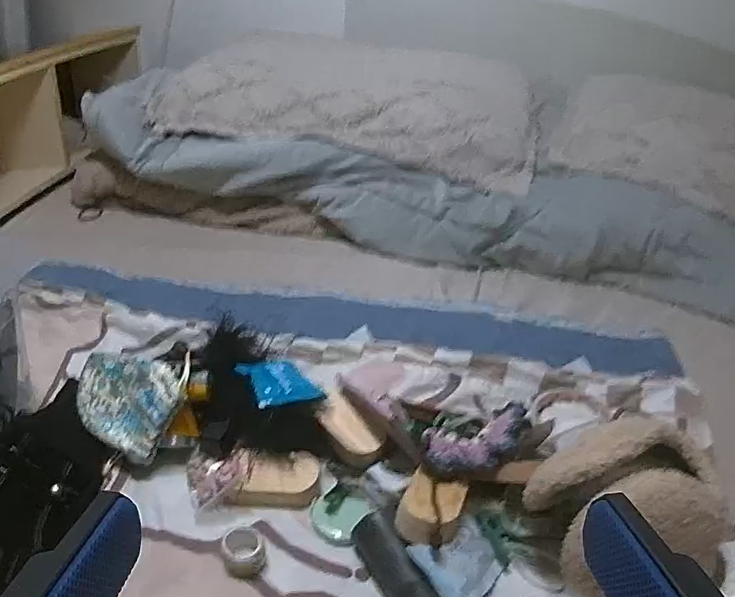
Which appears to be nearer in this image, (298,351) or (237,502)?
(237,502)

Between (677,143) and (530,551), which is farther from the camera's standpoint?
(677,143)

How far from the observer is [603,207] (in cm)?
72.4

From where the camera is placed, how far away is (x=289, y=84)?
0.857m

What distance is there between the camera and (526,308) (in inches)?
27.50

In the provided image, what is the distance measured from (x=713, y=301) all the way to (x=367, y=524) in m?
0.630

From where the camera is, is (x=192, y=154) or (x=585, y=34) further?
(x=585, y=34)

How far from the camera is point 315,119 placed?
0.822 meters

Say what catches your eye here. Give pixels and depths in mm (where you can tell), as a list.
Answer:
- beige plush (641,493)
- grey duvet (616,238): 705 mm
- tape roll (246,550): 378 mm
- blue patterned pouch (131,404): 429 mm
- black case (412,582): 334 mm

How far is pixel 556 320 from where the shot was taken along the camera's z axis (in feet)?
2.205

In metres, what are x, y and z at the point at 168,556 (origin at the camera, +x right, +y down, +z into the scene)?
(-0.163, 0.207, 0.369)

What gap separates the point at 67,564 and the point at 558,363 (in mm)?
581

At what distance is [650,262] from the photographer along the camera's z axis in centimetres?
69.9

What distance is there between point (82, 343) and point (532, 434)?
0.533 m

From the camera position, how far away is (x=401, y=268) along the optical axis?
780 mm

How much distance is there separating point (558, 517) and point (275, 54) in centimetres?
90.1

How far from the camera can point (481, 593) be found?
0.331 meters

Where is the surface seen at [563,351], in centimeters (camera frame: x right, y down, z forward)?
(23.6, 6.1, 60.0)
